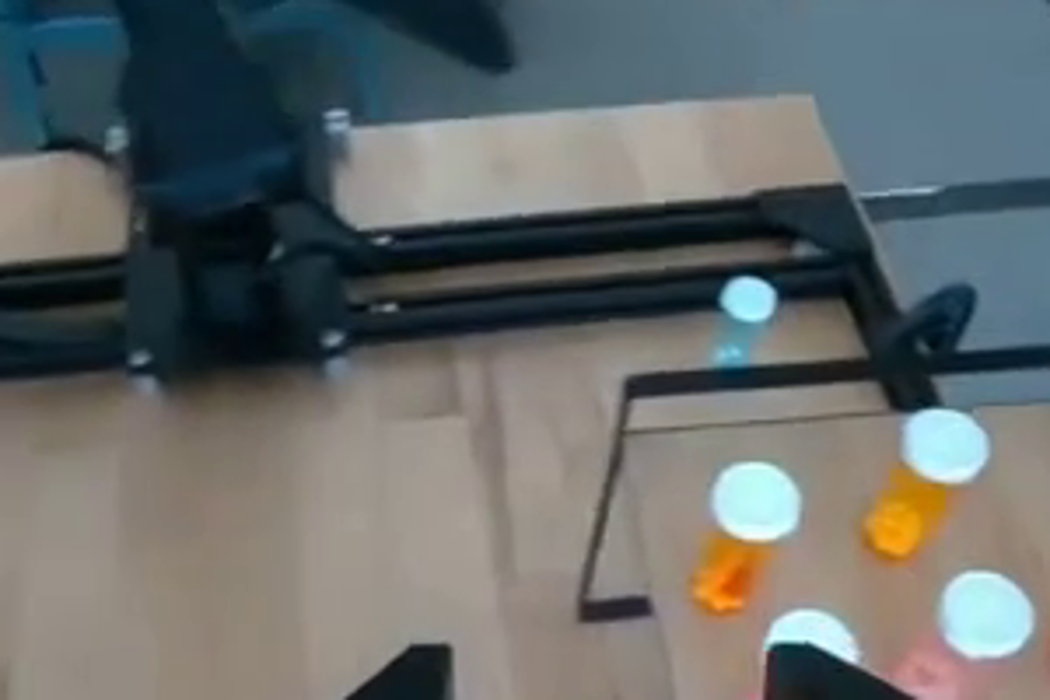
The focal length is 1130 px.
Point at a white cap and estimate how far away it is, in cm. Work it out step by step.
Position in the image: (981, 600)
Edge pixels: (939, 616), (1034, 616)
Span in pixels = 1034 - 939 = 95 px
True span ≈ 2.9 cm
Distance from the camera = focal length × true span / span in pixels = 1130 × 2.9 / 95 = 34.5 cm
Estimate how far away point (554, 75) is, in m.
2.184
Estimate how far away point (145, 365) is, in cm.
62.7
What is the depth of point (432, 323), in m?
0.667
